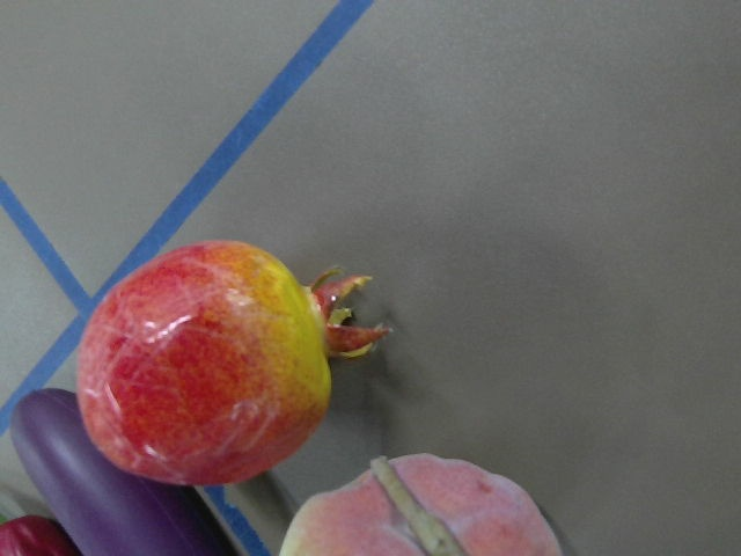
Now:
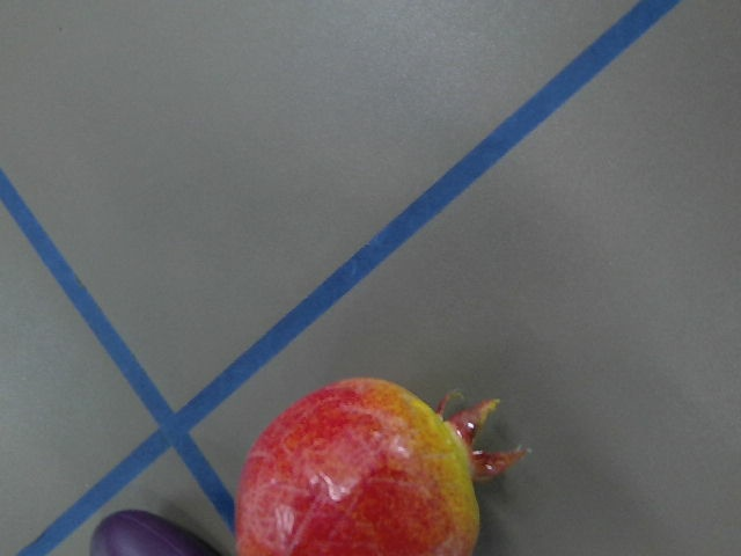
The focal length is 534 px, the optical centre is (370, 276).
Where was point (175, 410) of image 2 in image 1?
[91, 296]
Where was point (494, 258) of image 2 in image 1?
[373, 111]
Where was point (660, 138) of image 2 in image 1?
out of view
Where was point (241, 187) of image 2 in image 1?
[129, 61]
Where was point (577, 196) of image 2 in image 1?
[456, 30]
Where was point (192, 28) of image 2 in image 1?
out of view
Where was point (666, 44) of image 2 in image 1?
out of view
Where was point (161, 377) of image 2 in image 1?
[75, 264]
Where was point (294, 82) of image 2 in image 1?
out of view
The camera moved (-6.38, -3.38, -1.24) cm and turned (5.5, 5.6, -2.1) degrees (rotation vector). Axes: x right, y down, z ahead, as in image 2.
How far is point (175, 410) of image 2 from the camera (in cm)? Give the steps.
Match in image 1: (91, 296)
Lens distortion: small
Corrected for the turn = (91, 296) rotated by (-5.5, -5.6, 2.1) degrees = (17, 338)
Disparity in x = 17 - 175 = -158 px
Pixels from centre = 17 - 370 = -353 px
Depth = (focal length × move right - pixels from centre × move ahead) / disparity = (534 × (-6.38) - (-353) × (-1.24)) / (-158) = (-3406.92 - 437.72) / (-158) = -3844.64 / (-158) = 24.3 cm
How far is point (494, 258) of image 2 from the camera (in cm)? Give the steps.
Match in image 1: (373, 111)
Lens distortion: small
Corrected for the turn = (373, 111) rotated by (-5.5, -5.6, 2.1) degrees = (326, 165)
Disparity in x = 326 - 494 = -168 px
Pixels from centre = 326 - 370 = -44 px
Depth = (focal length × move right - pixels from centre × move ahead) / disparity = (534 × (-6.38) - (-44) × (-1.24)) / (-168) = (-3406.92 - 54.56) / (-168) = -3461.48 / (-168) = 20.6 cm
